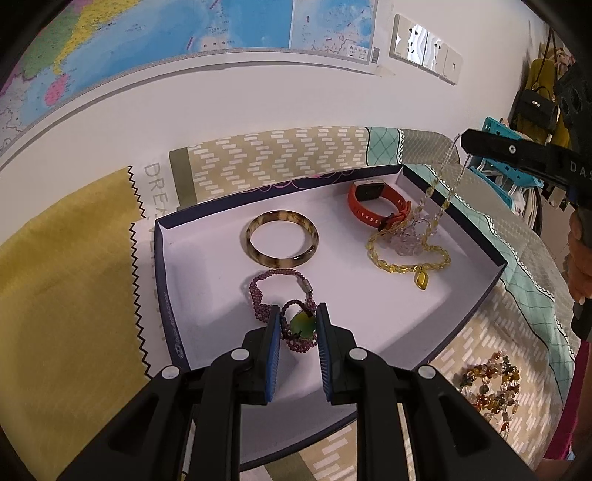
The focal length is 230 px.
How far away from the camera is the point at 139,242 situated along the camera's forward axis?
0.178 m

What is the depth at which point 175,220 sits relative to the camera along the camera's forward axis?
17.4cm

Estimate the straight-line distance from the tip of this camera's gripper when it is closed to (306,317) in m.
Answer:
0.007

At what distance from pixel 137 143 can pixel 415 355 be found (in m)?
0.341

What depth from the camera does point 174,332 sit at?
11.4 cm

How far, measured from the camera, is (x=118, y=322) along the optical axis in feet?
0.433

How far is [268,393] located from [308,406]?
6.7cm

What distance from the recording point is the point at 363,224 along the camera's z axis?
21.8 centimetres

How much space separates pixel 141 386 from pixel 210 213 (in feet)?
0.499

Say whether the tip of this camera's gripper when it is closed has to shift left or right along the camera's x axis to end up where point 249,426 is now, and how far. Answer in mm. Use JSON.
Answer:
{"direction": "left", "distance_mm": 27}

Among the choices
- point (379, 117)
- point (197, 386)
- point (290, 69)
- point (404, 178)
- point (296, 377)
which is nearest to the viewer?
point (197, 386)

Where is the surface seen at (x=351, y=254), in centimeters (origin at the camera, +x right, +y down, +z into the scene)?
(4.7, -0.1, 19.3)

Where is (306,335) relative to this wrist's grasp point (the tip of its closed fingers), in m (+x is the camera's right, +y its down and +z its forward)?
(0.007, 0.013, 0.001)

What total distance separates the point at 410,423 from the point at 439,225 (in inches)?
9.70

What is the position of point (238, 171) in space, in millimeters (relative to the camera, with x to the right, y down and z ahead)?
(-73, -105, 262)

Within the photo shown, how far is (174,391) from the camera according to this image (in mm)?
55

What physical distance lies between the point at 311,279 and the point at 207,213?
0.107 metres

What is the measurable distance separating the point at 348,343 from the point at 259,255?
10.8cm

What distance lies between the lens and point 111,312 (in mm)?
135

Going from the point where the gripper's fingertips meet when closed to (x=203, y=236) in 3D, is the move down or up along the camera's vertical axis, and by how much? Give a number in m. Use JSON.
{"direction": "up", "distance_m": 0.052}

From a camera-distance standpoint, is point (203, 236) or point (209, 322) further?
point (203, 236)

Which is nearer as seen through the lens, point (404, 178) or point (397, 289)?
point (397, 289)

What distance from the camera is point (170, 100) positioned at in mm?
177

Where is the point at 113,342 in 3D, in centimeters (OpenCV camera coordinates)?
(-13.9, 6.5, 12.1)

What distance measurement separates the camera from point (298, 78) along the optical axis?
0.743ft

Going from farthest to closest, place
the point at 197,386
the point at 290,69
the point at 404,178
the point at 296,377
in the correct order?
the point at 404,178 > the point at 290,69 > the point at 296,377 > the point at 197,386

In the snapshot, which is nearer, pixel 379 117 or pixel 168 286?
pixel 168 286
